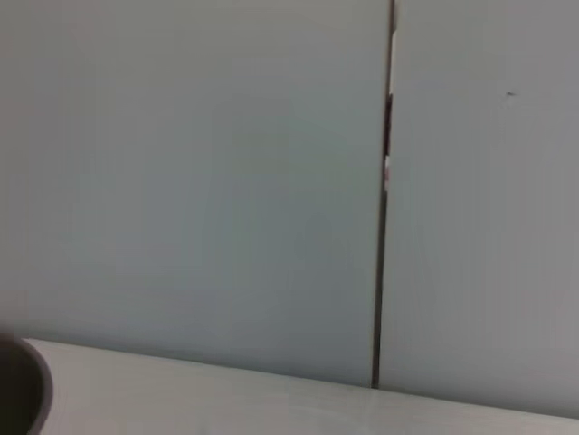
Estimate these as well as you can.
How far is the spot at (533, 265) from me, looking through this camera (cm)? 36.9 cm
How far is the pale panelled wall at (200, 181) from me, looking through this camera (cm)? 40.9 cm
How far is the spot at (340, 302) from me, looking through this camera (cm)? 40.3 cm
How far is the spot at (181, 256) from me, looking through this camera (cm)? 42.6 cm
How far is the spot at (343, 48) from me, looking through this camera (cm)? 36.5 cm
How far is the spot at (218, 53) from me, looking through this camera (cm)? 38.6 cm
